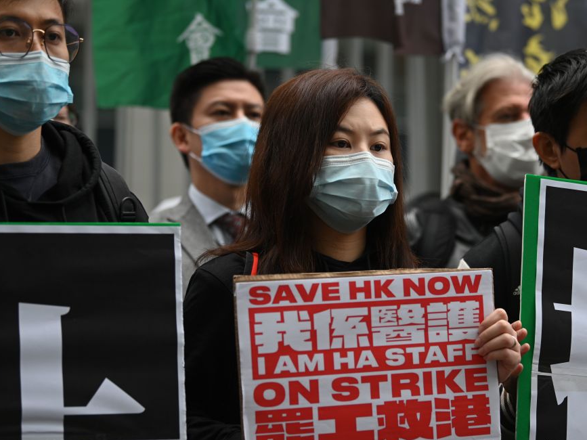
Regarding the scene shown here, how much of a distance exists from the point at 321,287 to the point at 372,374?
0.83ft

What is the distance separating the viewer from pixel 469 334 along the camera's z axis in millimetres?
2448

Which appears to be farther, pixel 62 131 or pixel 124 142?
pixel 124 142

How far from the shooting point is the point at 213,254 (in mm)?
2654

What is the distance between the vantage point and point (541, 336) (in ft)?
8.52

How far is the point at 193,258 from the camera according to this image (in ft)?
13.4

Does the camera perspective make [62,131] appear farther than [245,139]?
No

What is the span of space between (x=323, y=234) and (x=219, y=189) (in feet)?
6.09

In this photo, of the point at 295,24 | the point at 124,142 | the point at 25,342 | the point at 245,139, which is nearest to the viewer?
the point at 25,342

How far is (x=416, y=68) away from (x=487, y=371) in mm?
5002

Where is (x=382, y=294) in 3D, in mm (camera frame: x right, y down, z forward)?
(226, 189, 2434)

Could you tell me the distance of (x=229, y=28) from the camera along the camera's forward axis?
5.45 m

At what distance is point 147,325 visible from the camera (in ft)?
7.79

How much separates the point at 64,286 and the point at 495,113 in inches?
104

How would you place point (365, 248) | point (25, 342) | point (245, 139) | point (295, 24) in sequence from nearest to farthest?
point (25, 342), point (365, 248), point (245, 139), point (295, 24)

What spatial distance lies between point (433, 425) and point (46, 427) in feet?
3.07

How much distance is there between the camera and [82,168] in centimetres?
277

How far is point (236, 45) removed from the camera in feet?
18.0

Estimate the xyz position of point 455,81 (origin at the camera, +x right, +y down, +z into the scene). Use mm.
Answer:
(1010, -865, 5980)

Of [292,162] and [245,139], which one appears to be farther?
[245,139]

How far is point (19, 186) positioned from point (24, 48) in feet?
1.22

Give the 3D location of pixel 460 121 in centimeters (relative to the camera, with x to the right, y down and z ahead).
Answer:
(79, -47, 453)

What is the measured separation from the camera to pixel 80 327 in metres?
2.36
